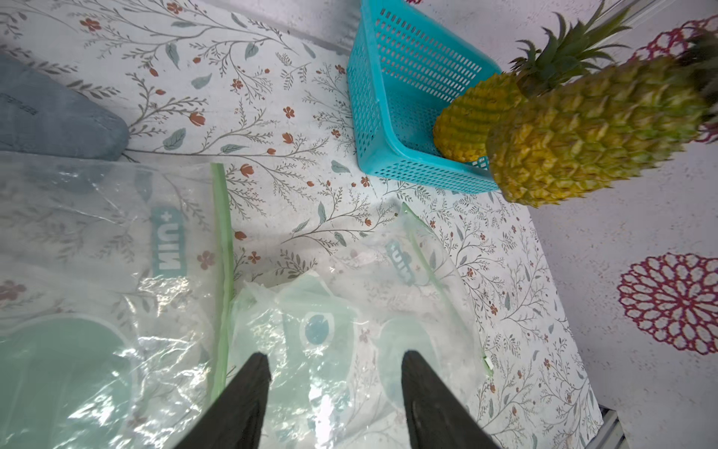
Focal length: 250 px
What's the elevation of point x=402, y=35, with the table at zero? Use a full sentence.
Relative to the table, the height of point x=402, y=35 is 0.065 meters.
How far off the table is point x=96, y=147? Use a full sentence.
Measured up from the table, point x=96, y=147 is at 0.030 meters.
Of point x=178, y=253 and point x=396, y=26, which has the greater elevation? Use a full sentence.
The one that's higher is point x=396, y=26.
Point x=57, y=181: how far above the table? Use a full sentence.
Point x=57, y=181 is 0.027 meters above the table.
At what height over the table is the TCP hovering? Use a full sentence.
To bring its tips level with the table, the hand must descend 0.180 meters.
